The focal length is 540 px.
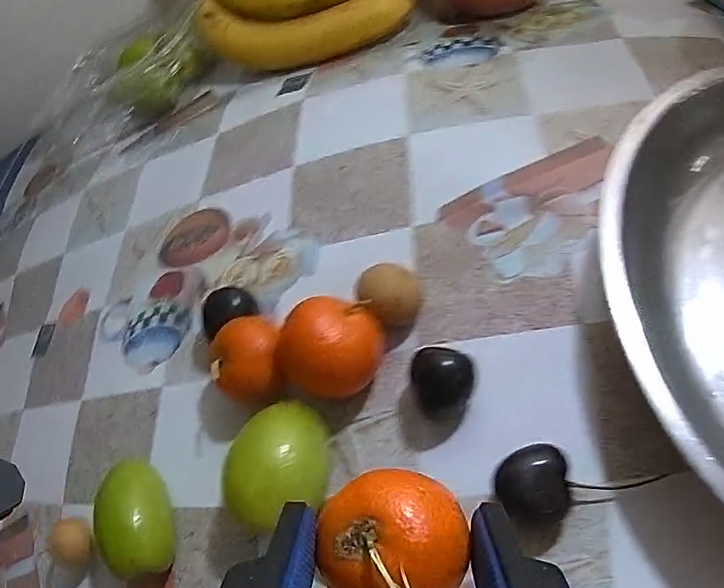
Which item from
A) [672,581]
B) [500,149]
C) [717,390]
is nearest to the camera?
[672,581]

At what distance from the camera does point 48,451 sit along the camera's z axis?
26.9 cm

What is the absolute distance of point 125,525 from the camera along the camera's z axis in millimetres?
187

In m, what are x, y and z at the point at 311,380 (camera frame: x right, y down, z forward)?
(-0.018, 0.031, 0.194)

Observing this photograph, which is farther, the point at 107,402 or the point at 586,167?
the point at 107,402

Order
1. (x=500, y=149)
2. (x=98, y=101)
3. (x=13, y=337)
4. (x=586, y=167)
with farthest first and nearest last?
1. (x=98, y=101)
2. (x=13, y=337)
3. (x=500, y=149)
4. (x=586, y=167)

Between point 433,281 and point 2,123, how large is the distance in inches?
24.91

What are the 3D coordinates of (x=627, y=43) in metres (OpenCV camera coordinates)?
(0.151, -0.154, 0.266)

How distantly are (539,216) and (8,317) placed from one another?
1.269 feet

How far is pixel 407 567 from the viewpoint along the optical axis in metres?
0.10

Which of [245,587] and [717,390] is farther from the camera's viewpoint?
[717,390]

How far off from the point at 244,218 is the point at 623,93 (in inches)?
8.48

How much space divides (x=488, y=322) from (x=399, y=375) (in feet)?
0.14

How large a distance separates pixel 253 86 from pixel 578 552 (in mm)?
366

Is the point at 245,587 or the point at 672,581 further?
the point at 672,581

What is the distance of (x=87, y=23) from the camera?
1.529 ft

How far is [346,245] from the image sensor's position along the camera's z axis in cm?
25.6

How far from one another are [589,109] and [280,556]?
9.85 inches

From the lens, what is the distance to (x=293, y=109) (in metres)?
0.33

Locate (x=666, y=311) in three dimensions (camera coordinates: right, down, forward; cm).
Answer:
(11.1, 0.3, 17.4)

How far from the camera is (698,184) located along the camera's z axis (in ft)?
0.65

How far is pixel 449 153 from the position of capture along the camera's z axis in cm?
26.2

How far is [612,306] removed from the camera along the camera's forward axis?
0.16 m
